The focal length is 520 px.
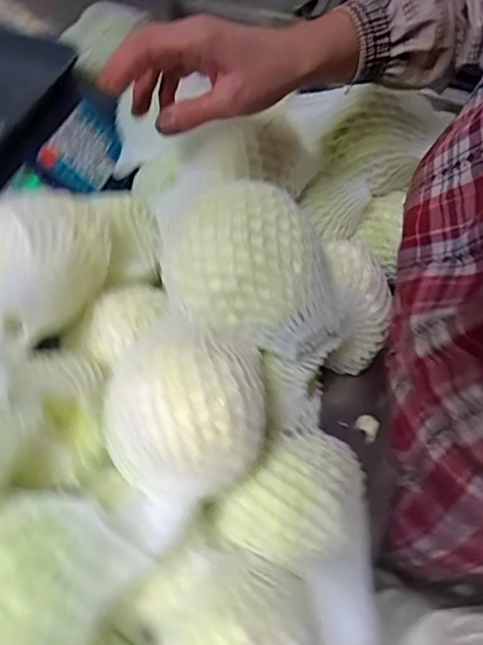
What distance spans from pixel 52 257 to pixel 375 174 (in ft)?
1.088

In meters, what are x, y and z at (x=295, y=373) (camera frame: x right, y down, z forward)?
(0.046, 0.044, 0.446)

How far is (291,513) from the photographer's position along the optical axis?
1.302ft

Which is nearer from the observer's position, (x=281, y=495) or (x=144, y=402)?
(x=144, y=402)

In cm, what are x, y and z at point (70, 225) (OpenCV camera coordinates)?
(-15.3, -8.7, 46.2)

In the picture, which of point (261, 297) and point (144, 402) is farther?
point (261, 297)

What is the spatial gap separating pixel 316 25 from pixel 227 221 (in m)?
0.159

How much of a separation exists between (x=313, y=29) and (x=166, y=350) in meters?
0.263

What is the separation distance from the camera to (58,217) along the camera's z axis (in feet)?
1.511

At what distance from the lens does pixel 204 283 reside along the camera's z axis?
41.2 cm

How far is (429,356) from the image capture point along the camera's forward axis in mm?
291

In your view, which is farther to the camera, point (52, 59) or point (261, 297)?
point (52, 59)

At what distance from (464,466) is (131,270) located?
1.142 ft

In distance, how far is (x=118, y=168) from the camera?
629 mm

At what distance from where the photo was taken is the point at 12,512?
1.075 ft

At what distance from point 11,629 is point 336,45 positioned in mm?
440

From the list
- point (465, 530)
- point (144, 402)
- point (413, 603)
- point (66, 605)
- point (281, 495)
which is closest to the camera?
point (66, 605)

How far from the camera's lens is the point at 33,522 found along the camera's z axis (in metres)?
0.323

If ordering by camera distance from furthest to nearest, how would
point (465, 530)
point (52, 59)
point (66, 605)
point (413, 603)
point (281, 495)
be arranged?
point (52, 59) > point (413, 603) > point (465, 530) > point (281, 495) > point (66, 605)

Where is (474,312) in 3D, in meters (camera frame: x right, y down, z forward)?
(0.114, -0.005, 0.253)

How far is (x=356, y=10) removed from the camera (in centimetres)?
38.9

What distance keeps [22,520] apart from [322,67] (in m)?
0.381

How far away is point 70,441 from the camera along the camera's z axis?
38.8 cm
